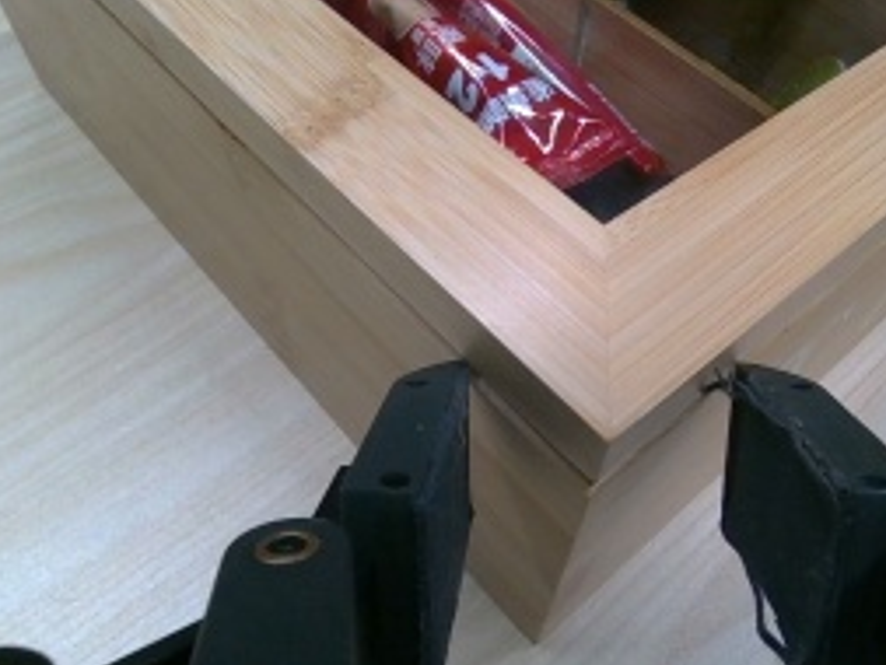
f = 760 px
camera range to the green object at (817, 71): 0.184 metres
